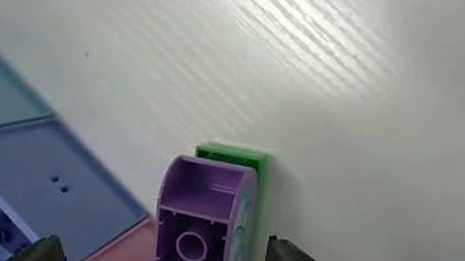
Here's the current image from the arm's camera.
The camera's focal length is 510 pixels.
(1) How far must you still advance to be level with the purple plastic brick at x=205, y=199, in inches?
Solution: About 1.8 inches.
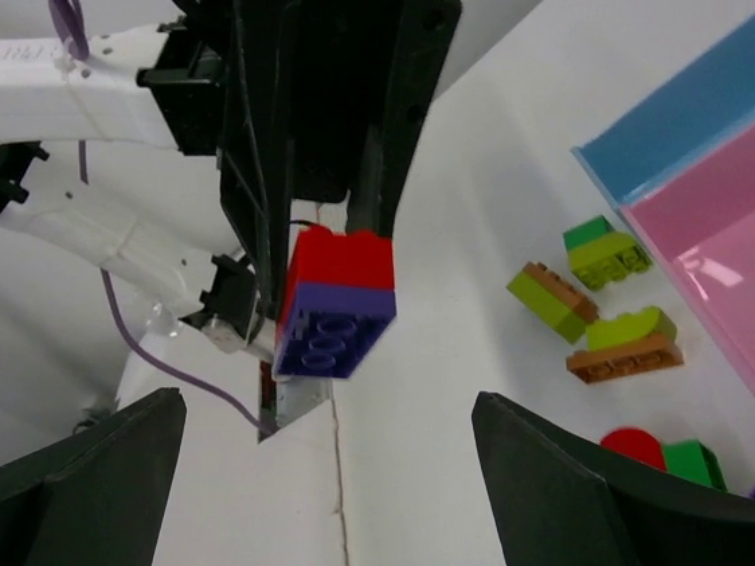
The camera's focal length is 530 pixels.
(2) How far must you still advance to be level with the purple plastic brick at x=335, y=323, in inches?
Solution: About 1.3 inches.
